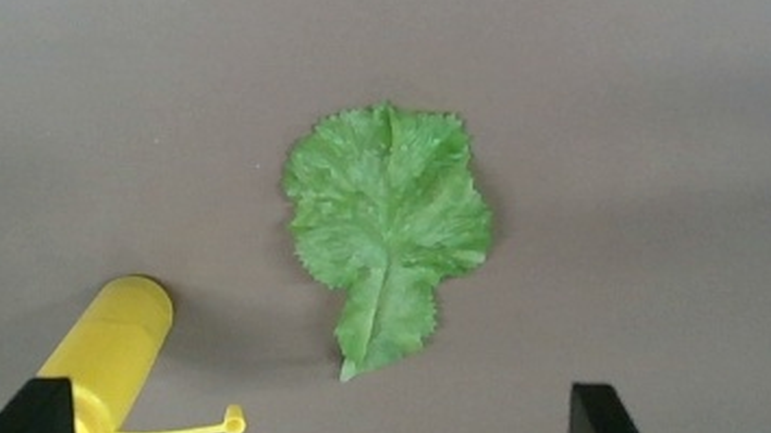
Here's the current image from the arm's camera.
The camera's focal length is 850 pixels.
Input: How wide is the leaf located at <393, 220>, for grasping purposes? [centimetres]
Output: around 11.2 centimetres
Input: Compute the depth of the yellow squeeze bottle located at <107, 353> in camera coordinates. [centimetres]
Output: around 41.6 centimetres
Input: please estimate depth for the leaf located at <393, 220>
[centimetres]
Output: around 49.4 centimetres
